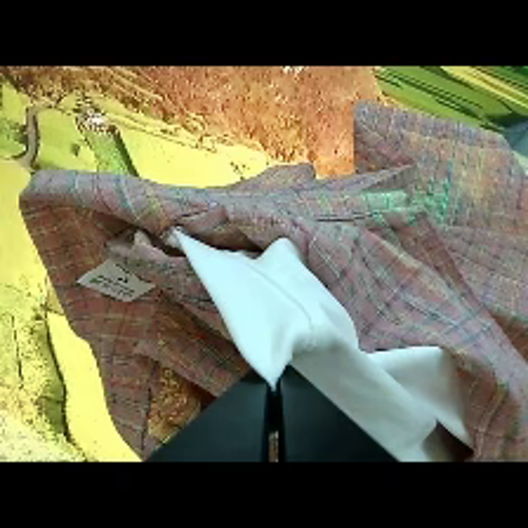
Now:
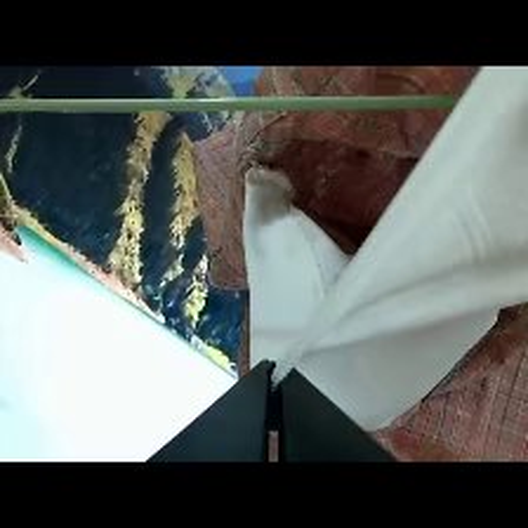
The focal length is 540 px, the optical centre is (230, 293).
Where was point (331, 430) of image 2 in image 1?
on the gripper
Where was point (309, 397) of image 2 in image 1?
on the gripper
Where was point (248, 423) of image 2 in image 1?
on the gripper
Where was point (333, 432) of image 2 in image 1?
on the gripper
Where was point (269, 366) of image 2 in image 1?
on the gripper
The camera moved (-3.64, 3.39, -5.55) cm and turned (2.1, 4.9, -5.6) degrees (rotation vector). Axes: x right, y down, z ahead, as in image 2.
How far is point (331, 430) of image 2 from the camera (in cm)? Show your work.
Same point in image 1: it moves with the camera, so can't triangulate
Depth by eye ≈ 11.6 cm
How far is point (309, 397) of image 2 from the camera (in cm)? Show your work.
Same point in image 1: it moves with the camera, so can't triangulate
Depth by eye ≈ 13.4 cm
